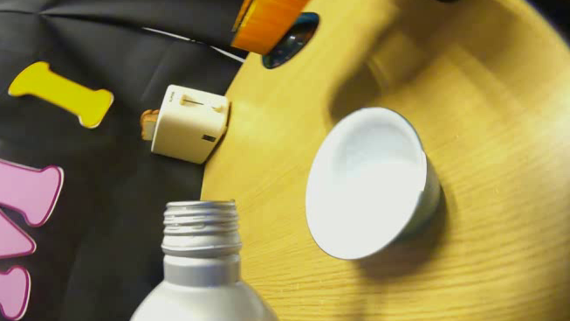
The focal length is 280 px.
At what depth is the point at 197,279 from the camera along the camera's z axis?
73 mm

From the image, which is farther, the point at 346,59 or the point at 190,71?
the point at 190,71

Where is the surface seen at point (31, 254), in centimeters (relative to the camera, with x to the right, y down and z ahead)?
(-45.3, 17.5, 32.2)

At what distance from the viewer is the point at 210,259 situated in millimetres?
77

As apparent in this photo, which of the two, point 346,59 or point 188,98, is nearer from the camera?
point 346,59

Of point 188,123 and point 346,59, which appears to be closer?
point 346,59

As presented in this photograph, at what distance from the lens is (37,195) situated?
15.32 inches

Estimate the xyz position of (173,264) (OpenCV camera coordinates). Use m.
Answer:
(-0.034, 0.036, 0.076)

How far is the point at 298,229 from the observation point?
0.317 metres

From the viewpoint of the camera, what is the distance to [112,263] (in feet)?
1.402

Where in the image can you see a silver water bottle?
(207, 317)

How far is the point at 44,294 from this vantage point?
0.299 metres

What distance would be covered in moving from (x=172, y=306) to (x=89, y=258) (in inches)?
19.57

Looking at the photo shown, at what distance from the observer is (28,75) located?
19.92 inches

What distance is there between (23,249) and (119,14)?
2.661 ft

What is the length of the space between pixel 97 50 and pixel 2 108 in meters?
0.351

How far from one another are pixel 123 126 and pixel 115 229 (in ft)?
0.995

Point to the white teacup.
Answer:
[373,182]

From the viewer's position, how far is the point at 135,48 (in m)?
0.728
